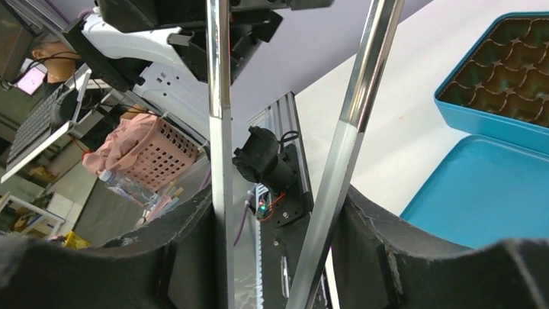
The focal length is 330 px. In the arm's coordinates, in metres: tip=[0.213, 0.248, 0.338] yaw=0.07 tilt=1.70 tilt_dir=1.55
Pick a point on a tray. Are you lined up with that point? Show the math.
Tray: at (519, 96)
Spot straight below the gripper: below the image
Offset right in the image ≈ 0.172 m
Offset up in the image ≈ 0.247 m
Image right, in the arm's axes = (cos(yaw), sin(yaw)) = (cos(0.07), sin(0.07)) = (0.998, 0.070)
Image up, in the arm's axes = (-sin(yaw), cos(yaw)) = (-0.070, 0.998)
Move = offset right * image right + offset up * image up = 0.172 * (0.998, 0.070) + 0.247 * (-0.070, 0.998) = (0.154, 0.259) m
New position = tip + move = (0.213, 0.248) + (0.154, 0.259) = (0.367, 0.507) m
Length of the move = sqrt(0.154^2 + 0.259^2) = 0.301 m
Lined up (within 0.02 m)? 0.301 >= 0.02, so no
